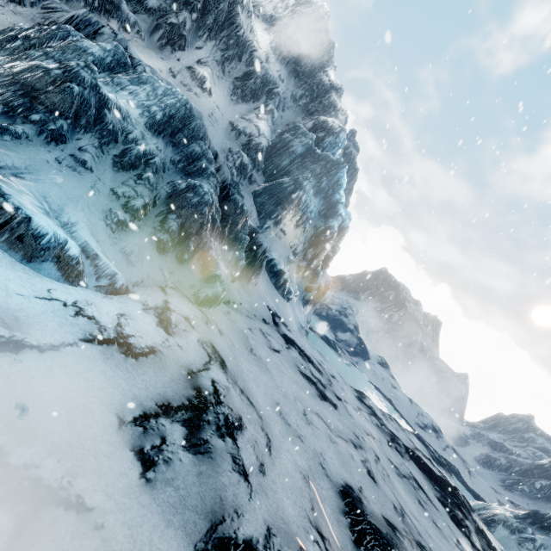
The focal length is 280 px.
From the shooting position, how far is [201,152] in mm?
11086

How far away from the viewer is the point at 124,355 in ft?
17.0

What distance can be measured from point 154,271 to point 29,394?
500 centimetres

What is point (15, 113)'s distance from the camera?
21.6ft

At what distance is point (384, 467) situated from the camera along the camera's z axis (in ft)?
40.4

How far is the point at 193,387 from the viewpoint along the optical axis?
18.9ft

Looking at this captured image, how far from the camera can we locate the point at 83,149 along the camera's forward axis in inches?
299

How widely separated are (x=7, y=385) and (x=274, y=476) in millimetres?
4812

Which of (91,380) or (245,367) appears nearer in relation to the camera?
(91,380)

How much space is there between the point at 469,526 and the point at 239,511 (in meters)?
16.1

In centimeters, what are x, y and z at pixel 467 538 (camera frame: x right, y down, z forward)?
(869, 1188, 1245)

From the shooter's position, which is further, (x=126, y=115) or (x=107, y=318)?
(x=126, y=115)

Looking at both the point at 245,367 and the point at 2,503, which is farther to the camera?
the point at 245,367

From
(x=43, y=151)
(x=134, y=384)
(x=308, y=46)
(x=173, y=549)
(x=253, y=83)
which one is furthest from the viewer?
(x=308, y=46)

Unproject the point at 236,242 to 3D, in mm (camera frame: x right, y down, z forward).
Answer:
(-1928, -1632, 13562)

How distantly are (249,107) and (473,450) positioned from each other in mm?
81132

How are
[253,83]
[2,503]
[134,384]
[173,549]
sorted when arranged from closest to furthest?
[2,503], [173,549], [134,384], [253,83]

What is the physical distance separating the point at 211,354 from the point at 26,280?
418 cm

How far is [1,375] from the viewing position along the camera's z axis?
3471 millimetres

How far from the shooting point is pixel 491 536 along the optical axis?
15.3m

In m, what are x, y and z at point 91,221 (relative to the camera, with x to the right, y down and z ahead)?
(-4.57, -1.34, 6.85)

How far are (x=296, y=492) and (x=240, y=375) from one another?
10.4ft

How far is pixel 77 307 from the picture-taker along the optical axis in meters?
5.16
